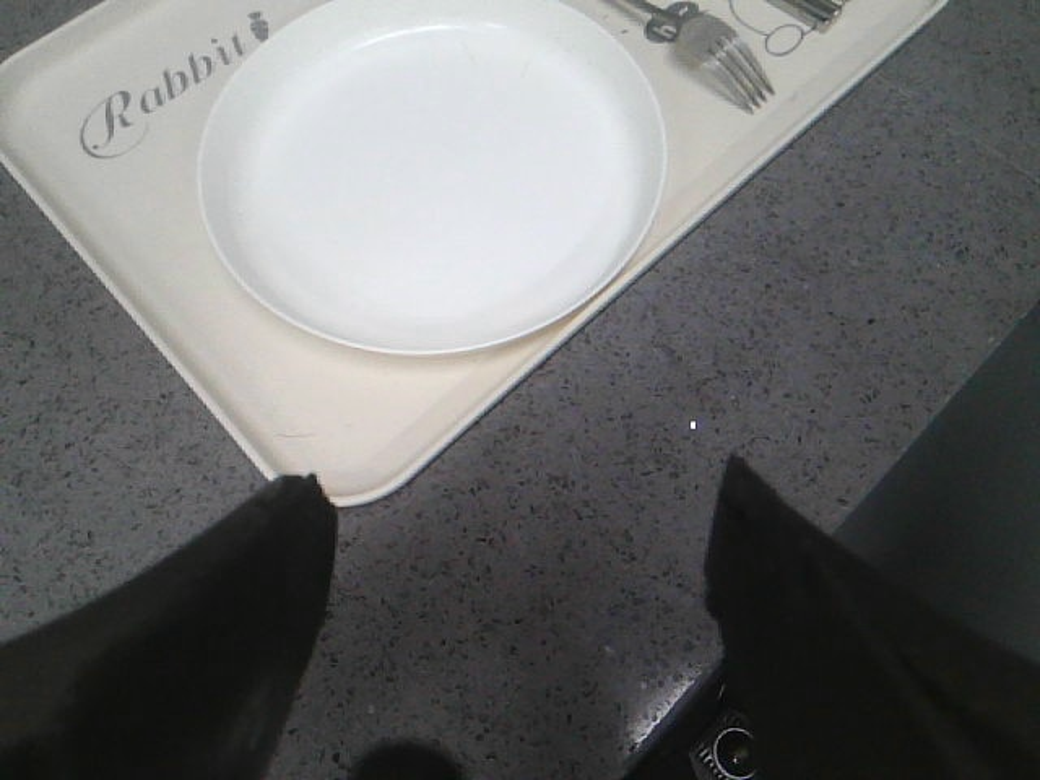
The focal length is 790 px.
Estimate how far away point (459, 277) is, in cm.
31.3
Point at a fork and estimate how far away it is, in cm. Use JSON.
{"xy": [712, 47], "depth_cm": 36.2}
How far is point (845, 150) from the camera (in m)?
0.339
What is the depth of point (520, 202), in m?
0.327
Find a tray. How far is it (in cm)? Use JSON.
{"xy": [106, 101], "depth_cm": 35.8}
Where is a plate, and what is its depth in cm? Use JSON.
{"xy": [431, 174], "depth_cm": 33.5}
